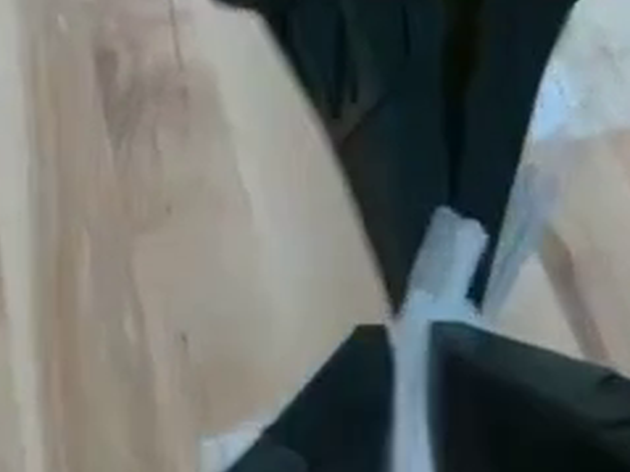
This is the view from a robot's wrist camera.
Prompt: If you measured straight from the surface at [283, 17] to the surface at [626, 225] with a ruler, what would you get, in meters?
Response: 0.179 m

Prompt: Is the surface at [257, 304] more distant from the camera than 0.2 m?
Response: Yes

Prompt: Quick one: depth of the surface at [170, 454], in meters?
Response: 0.264 m

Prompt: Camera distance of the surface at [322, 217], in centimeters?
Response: 29.9 cm

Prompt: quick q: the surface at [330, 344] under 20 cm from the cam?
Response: No

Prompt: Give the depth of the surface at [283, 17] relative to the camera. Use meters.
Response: 0.165 m

